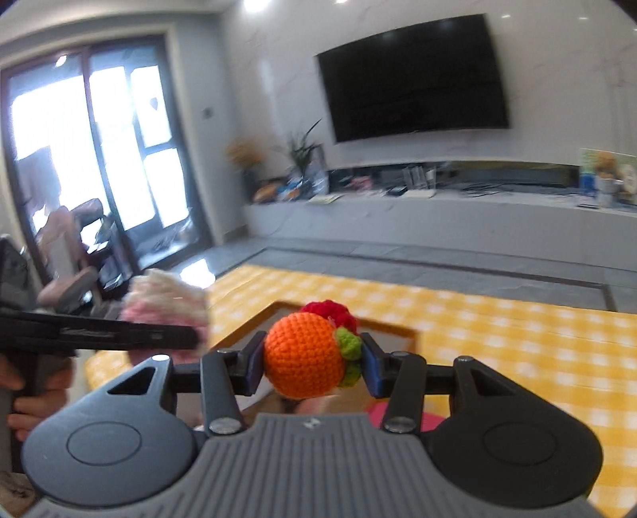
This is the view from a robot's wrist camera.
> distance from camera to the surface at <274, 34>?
approximately 183cm
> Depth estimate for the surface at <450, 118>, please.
approximately 138cm
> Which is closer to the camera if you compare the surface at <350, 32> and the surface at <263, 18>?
the surface at <350, 32>
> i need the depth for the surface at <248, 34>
approximately 197cm
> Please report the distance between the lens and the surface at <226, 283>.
approximately 81cm
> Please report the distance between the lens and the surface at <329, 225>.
approximately 209cm
